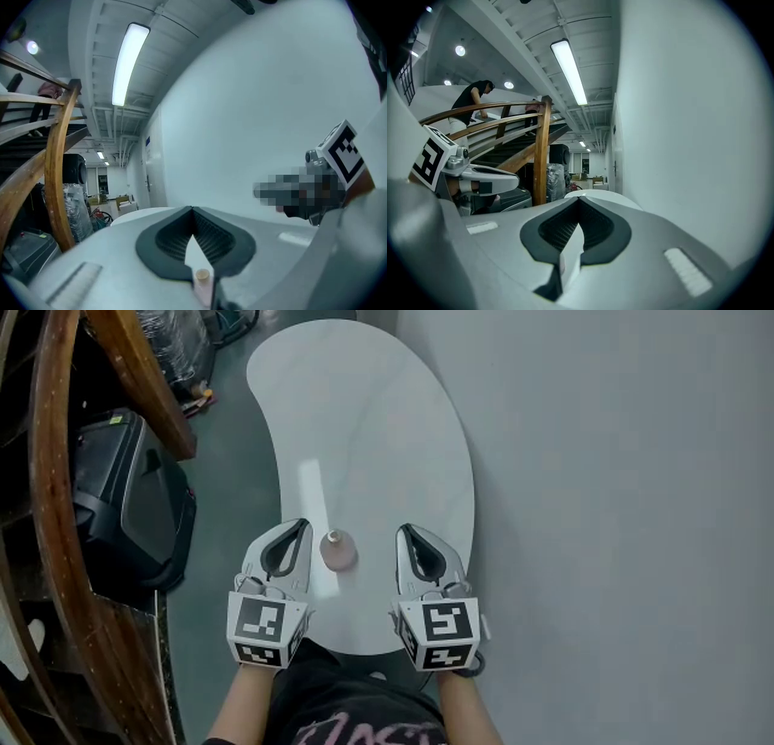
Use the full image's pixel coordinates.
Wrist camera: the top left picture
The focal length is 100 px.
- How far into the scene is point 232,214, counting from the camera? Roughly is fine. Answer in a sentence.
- I'd say 49 centimeters.
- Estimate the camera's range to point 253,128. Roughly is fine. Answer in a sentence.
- That's 43 centimeters.
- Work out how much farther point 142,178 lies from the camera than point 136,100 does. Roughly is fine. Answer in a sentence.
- I'd say 62 centimeters.
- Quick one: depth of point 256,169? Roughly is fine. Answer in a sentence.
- It's about 42 centimeters away.
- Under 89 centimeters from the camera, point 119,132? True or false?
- False
